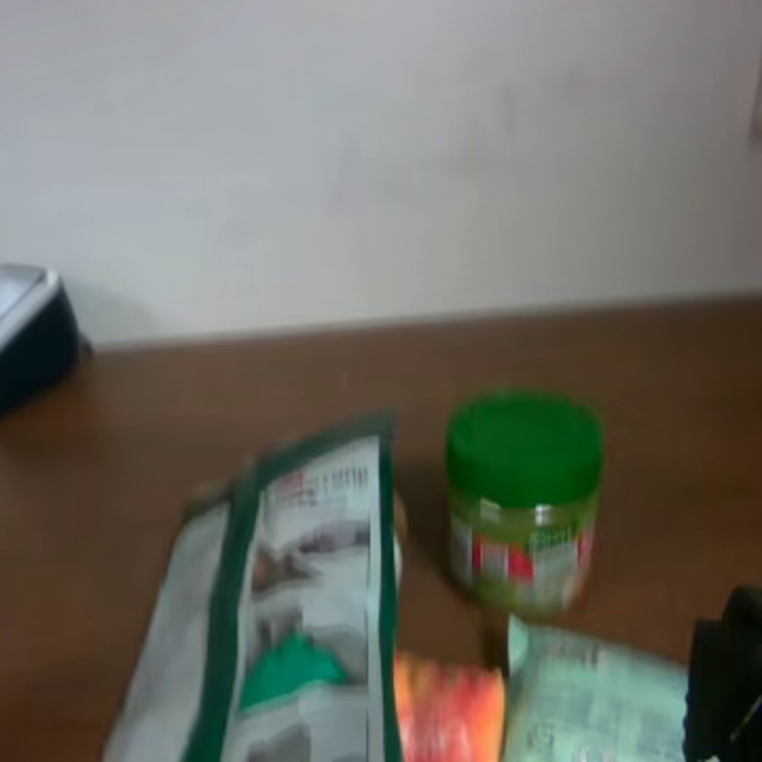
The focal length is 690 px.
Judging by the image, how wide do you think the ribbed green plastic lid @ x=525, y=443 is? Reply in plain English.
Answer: I'd say 0.062 m.
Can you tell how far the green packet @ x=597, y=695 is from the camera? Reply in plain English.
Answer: It's roughly 0.234 m from the lens.
